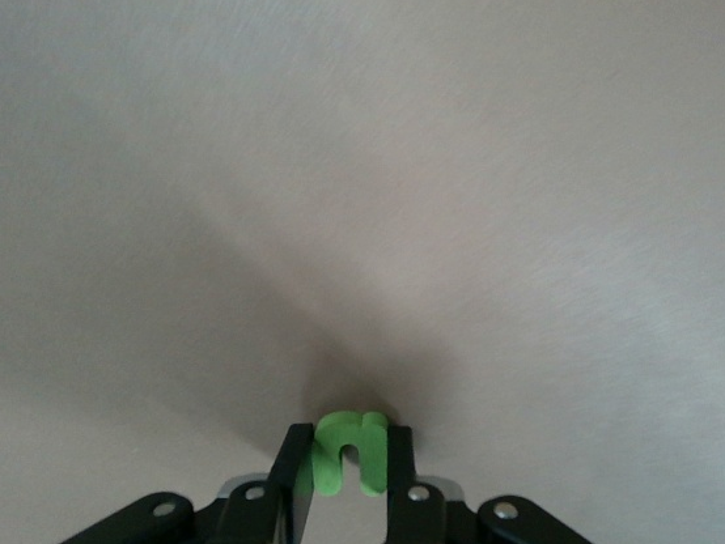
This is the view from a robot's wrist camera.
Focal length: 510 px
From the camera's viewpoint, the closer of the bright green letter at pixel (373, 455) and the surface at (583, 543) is the surface at (583, 543).
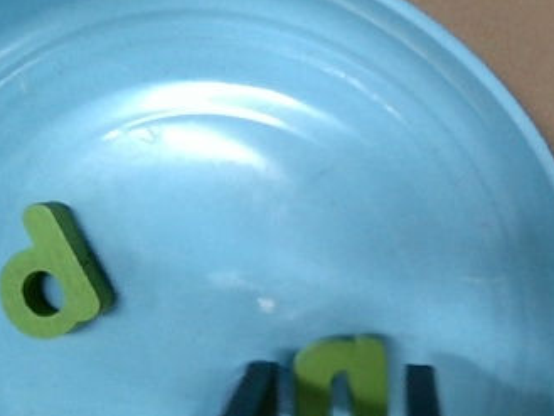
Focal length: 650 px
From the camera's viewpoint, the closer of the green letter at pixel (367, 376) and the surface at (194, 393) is the green letter at pixel (367, 376).
